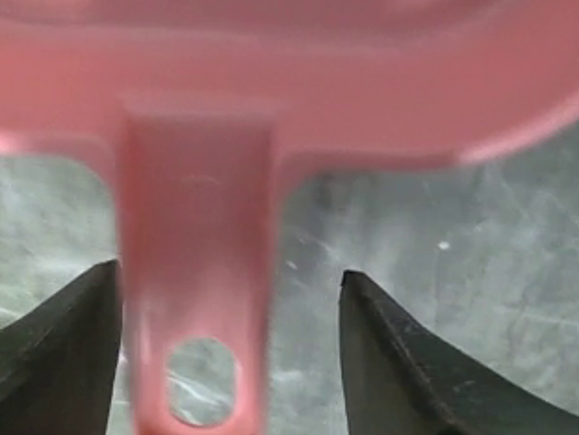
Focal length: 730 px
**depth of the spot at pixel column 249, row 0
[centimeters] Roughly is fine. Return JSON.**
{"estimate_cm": 13}

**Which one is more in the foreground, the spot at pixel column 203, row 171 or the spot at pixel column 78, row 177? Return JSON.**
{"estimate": "spot at pixel column 203, row 171"}

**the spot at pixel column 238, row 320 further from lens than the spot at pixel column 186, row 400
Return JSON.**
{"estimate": false}

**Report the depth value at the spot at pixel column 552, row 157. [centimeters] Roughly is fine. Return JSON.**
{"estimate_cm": 15}

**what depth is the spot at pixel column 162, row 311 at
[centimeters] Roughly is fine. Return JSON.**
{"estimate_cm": 14}

